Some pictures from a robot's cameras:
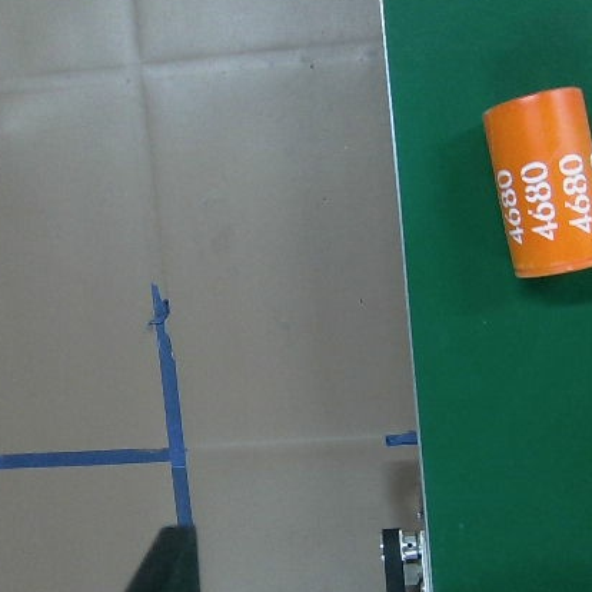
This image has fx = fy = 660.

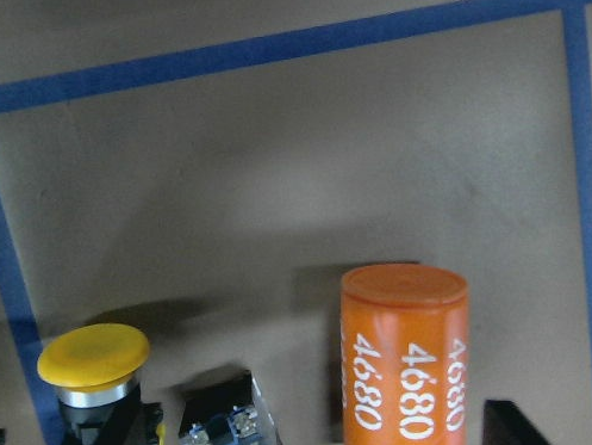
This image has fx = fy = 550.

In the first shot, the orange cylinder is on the right.
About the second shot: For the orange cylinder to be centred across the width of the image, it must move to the left.
